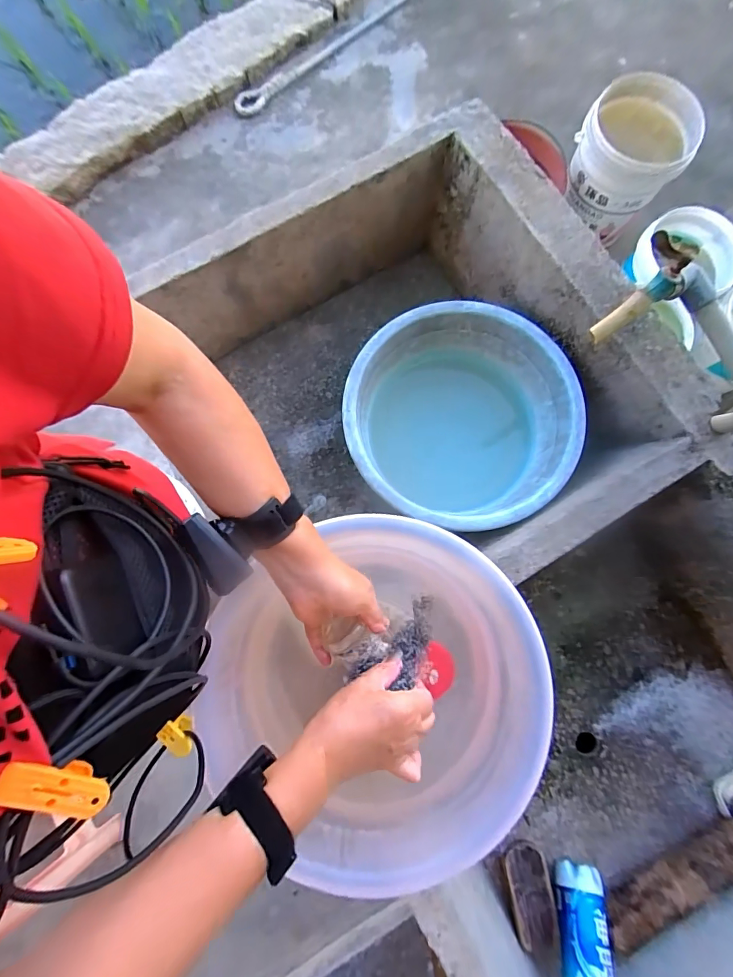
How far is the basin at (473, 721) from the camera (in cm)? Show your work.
Opposite edges: (372, 513), (372, 899)
Real size across the view: about 42.4 cm
Size in pixels = 899 - 513 = 386 px
Focal length: about 420 px
Distance from the camera = focal length * real size / size in pixels = 420 * 42.4 / 386 = 46.1 cm
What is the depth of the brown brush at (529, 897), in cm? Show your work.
Opposite edges: (520, 840), (542, 953)
Real size across the view: about 16.2 cm
Size in pixels = sqrt((542 - 520)^2 + (953 - 840)^2) = 115 px
Distance from the camera = focal length * real size / size in pixels = 420 * 16.2 / 115 = 59.2 cm
